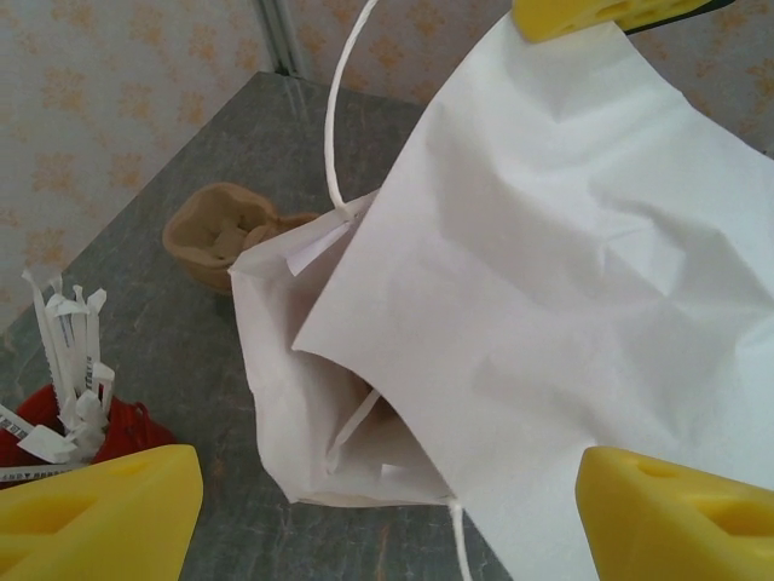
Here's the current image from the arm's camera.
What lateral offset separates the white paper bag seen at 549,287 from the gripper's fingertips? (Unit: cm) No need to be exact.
Approximately 7 centimetres to the right.
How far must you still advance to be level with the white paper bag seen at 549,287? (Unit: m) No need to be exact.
Still 0.11 metres.
